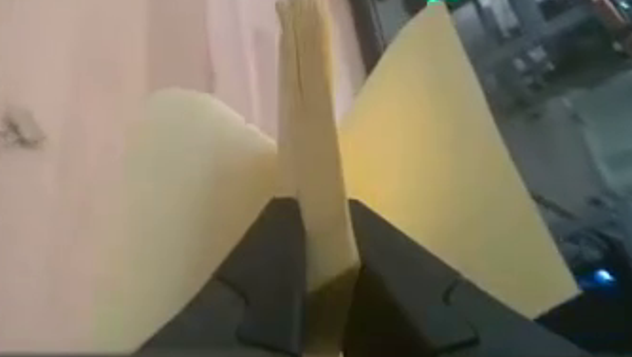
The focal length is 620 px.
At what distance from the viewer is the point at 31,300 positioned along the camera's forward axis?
23.3 centimetres

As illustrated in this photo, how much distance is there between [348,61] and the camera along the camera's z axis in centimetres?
54.4

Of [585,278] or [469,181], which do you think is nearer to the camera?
[469,181]

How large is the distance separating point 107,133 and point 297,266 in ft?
0.794

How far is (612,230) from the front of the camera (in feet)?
9.266

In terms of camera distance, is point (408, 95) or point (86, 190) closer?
point (408, 95)

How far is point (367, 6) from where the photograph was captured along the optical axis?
23.29 inches

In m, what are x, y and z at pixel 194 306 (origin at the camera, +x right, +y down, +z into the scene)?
(-0.013, 0.013, 0.066)

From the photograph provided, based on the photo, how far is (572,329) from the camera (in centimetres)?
258.1

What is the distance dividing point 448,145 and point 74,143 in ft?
0.650

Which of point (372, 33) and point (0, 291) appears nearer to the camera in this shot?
point (0, 291)

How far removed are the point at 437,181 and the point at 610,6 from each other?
10.573 feet

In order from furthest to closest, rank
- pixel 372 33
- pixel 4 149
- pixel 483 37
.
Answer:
pixel 483 37, pixel 372 33, pixel 4 149

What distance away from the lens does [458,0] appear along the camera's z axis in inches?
128.52

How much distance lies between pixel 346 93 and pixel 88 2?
0.246 m

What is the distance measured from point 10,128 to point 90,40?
7.7 cm

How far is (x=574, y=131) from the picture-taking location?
4589 mm

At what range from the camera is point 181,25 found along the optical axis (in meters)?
0.376

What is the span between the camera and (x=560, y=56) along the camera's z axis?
3.409 meters

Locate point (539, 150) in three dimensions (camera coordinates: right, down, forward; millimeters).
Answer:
(1321, -175, 3858)

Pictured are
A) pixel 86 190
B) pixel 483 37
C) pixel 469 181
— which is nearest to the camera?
pixel 469 181

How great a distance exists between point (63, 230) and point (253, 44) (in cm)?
22.3

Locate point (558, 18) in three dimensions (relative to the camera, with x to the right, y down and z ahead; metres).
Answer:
(1.177, -0.790, 3.107)
